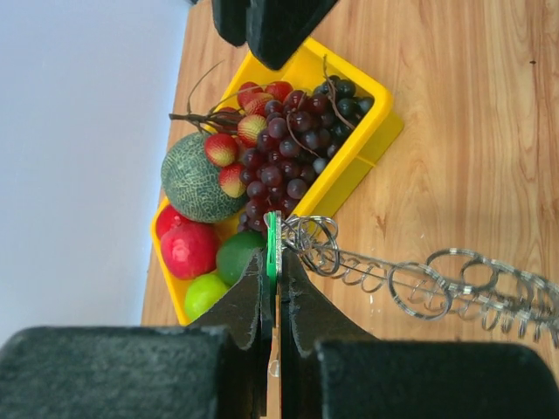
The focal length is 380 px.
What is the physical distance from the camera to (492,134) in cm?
31.5

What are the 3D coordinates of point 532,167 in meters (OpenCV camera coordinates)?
(0.195, -0.033, 0.289)

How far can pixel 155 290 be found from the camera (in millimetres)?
685

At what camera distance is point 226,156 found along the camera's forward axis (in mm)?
411

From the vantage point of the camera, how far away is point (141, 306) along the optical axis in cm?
72.8

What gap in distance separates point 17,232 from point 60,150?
0.156 m

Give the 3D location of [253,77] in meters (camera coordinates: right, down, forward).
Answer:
(-0.035, -0.179, 0.513)

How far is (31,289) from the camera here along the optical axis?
0.611 m

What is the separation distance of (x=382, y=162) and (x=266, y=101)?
15.1 centimetres

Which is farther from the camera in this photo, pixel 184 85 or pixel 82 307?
pixel 184 85

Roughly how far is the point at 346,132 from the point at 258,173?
9.7 cm

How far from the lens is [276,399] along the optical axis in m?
0.098

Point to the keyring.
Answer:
(444,284)

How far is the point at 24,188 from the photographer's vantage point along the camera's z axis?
617 millimetres

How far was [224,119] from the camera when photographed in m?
0.452

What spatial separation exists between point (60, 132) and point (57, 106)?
46mm

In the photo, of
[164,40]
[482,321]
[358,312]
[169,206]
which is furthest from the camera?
[164,40]

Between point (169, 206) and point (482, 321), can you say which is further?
point (169, 206)
